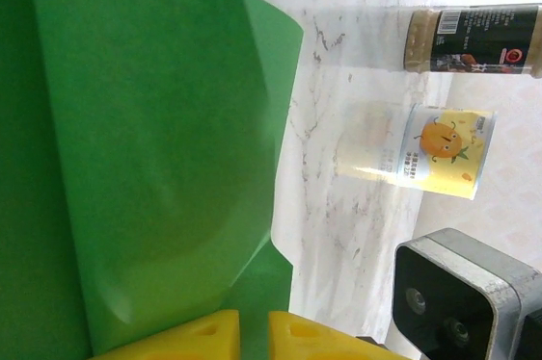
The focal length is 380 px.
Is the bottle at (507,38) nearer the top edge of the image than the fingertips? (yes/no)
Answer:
Yes.
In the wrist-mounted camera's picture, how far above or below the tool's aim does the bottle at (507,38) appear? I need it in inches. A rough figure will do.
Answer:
You need 2 inches up.
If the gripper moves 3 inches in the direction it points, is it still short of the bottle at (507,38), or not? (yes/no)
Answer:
yes
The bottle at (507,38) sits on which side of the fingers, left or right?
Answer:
I'd say right.
